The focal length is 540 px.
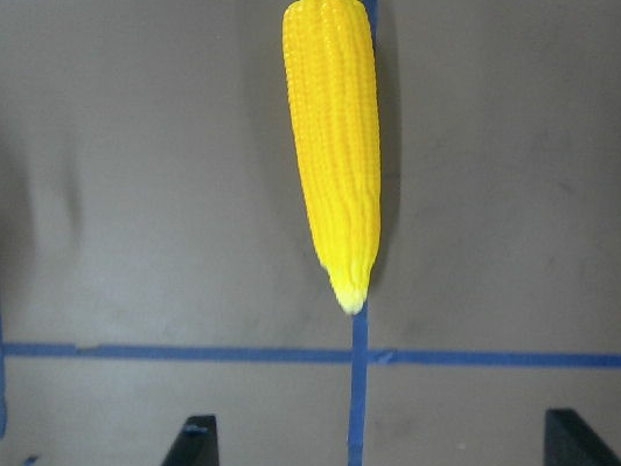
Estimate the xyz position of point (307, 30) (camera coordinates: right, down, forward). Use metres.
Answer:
(-0.001, -0.109, 0.291)

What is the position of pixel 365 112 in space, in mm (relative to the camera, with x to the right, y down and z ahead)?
(31, -66, 298)

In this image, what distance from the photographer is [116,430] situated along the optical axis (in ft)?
1.24

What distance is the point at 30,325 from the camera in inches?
14.48

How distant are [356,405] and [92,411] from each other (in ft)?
0.59

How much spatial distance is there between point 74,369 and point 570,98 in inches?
14.41

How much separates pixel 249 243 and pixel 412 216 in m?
0.11

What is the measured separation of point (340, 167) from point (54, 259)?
20.0 centimetres

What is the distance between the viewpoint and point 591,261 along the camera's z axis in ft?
1.12

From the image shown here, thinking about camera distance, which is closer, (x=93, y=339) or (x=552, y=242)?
(x=552, y=242)

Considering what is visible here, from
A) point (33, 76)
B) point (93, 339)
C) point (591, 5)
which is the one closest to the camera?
point (591, 5)

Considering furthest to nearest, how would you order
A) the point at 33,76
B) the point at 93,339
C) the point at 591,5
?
the point at 93,339
the point at 33,76
the point at 591,5

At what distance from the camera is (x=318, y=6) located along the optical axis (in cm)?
28.9

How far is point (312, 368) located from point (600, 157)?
0.23 m

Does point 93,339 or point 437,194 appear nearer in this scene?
point 437,194

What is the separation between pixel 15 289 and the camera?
14.34 inches

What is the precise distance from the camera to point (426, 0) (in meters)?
0.32

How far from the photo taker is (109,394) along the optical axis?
37.3cm

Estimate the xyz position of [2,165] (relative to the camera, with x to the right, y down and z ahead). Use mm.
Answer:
(-194, -43, 351)

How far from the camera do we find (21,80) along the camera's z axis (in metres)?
0.34

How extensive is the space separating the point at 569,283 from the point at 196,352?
0.817ft

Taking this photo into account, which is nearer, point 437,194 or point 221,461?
point 437,194

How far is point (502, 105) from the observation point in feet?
1.08
